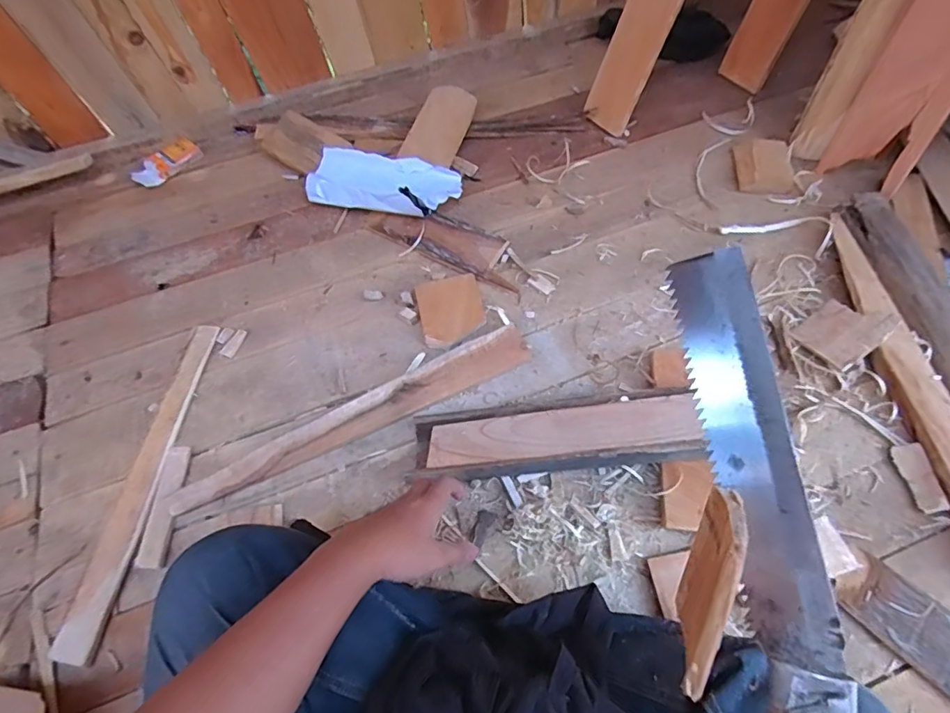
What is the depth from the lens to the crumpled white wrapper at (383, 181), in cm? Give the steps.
Edge pixels: (308, 173), (462, 194)
Actual span across the view ≈ 26.5 cm
Apparent span = √((462 − 308)² + (194 − 173)²) = 155 px
Focal length ≈ 520 px
Depth = focal length × actual span ÷ apparent span = 520 × 26.5 ÷ 155 = 88.9 cm
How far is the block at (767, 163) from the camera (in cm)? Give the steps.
Edge pixels: (733, 168), (793, 168)
Actual span across the view ≈ 10.0 cm
Apparent span = 793 − 733 = 60 px
Depth = focal length × actual span ÷ apparent span = 520 × 10.0 ÷ 60 = 86.7 cm
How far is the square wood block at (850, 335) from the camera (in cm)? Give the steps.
Edge pixels: (789, 336), (899, 318)
Actual span across the view ≈ 15.0 cm
Apparent span = √((899 − 789)² + (336 − 318)²) = 111 px
Depth = focal length × actual span ÷ apparent span = 520 × 15.0 ÷ 111 = 70.3 cm
